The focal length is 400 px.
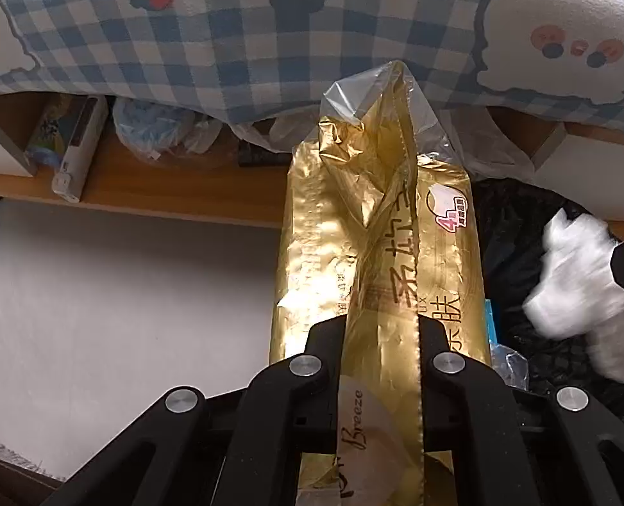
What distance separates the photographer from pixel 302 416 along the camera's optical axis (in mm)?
74

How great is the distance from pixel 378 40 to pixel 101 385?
1.915ft

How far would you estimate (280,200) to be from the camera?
1.328 feet

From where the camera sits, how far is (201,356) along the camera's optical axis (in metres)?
0.524

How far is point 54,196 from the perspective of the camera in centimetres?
41.0

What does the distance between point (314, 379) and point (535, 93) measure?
18.0cm

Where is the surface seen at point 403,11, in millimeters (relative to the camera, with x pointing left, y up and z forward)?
(-35, 97, 135)

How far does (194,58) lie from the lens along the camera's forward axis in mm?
165

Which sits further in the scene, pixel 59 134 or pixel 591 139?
pixel 59 134

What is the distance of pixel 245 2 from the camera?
13.8cm

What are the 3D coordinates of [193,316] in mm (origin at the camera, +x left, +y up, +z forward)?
(168, -93, 539)

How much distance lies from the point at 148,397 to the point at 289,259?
0.478m

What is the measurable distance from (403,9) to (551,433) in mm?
154

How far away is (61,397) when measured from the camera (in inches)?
20.00

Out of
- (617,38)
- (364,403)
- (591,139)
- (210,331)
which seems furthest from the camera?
(210,331)

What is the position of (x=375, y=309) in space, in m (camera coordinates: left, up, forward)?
(-0.013, -0.012, 0.080)

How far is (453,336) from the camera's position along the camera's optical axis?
12.7 cm

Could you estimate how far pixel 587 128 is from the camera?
23.7 cm

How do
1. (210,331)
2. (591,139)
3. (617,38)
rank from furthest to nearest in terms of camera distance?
(210,331), (591,139), (617,38)

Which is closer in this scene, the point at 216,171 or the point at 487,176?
the point at 487,176

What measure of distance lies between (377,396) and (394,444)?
0.033 feet

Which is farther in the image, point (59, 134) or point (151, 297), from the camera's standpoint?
point (151, 297)

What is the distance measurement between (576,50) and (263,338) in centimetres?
48.6
